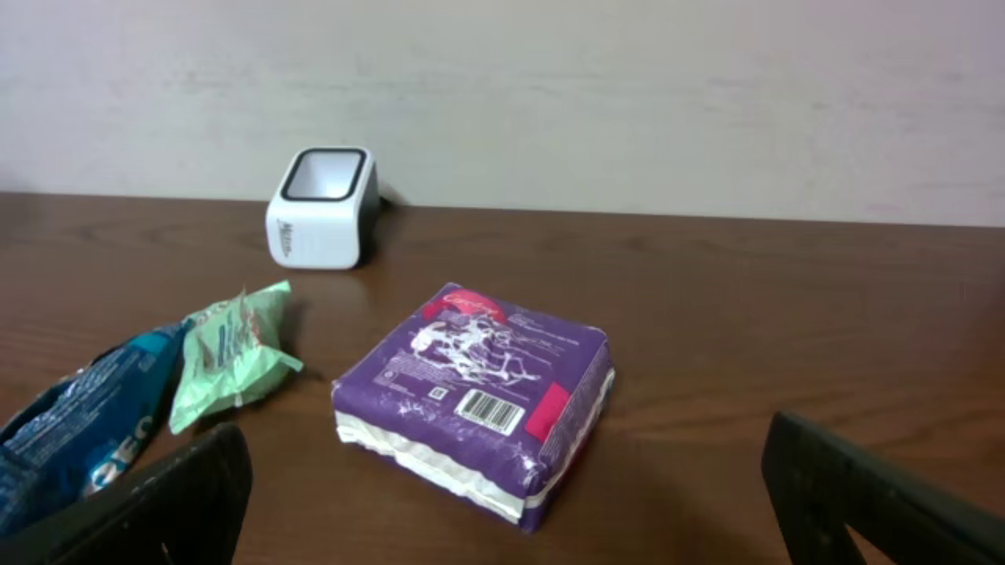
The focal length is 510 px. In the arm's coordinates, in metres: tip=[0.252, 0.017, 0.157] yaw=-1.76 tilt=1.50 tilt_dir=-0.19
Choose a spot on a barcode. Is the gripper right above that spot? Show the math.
Barcode: pixel (482, 408)
Spot straight below the gripper: below the image
Offset right in the image: about -0.010 m
Offset up in the image: about 0.125 m
Image right, in the arm's axes = (cos(yaw), sin(yaw)) = (cos(-1.76), sin(-1.76)) = (-0.188, -0.982)
Image up, in the arm's axes = (-sin(yaw), cos(yaw)) = (0.982, -0.188)
Move = offset right * image right + offset up * image up = -0.010 * (-0.188, -0.982) + 0.125 * (0.982, -0.188) = (0.125, -0.014) m
Goal = tip + move = (0.252, 0.017) + (0.125, -0.014) = (0.377, 0.003) m
Length of the move = sqrt(0.125^2 + (-0.014)^2) = 0.126 m
Lined up (within 0.02 m)? 0.126 >= 0.02, so no
